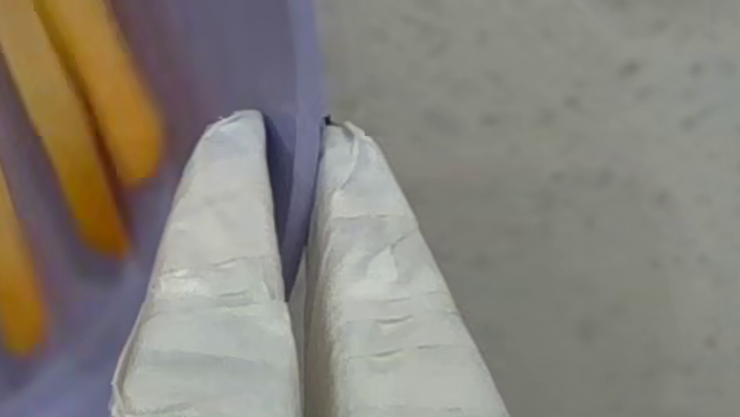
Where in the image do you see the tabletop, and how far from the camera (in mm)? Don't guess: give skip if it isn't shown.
column 664, row 240, 166 mm
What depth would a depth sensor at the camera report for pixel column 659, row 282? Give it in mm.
roughly 170 mm
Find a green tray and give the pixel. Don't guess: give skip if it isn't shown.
skip
